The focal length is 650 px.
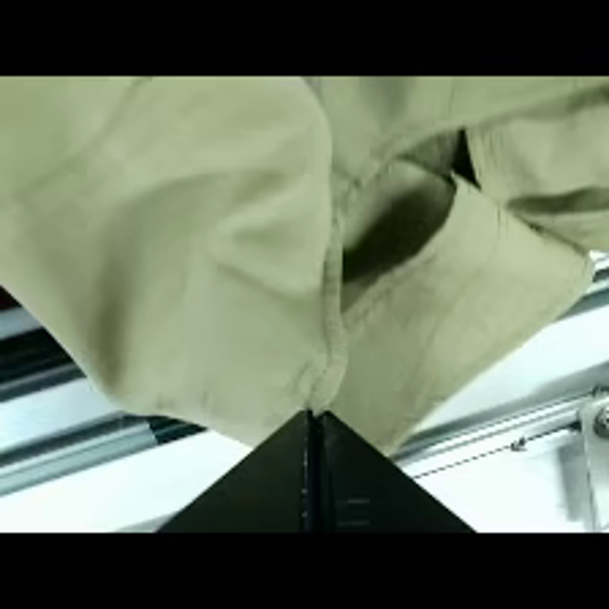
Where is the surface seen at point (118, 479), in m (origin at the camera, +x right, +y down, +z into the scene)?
(-0.081, 0.081, 0.320)

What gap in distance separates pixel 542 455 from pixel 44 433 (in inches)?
10.20

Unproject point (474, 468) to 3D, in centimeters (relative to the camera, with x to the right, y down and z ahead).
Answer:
(10.2, 8.3, 35.2)

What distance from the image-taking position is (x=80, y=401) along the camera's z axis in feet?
1.030

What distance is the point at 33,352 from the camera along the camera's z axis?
0.301m

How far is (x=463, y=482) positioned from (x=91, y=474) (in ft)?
0.640

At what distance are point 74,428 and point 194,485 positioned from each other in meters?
0.065

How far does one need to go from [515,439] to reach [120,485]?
0.673 ft

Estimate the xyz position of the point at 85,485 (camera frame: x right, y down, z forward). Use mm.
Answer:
(-97, 83, 319)

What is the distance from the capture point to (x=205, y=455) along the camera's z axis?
32.3cm

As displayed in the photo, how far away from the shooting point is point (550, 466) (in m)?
0.356

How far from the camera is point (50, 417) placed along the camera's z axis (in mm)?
314

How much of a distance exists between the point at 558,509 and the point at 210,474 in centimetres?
19.9

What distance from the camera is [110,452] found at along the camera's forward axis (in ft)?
1.046

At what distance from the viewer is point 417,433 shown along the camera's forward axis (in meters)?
0.339

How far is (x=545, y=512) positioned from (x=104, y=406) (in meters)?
0.251

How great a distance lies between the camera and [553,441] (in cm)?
34.5

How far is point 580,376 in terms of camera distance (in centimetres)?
34.4
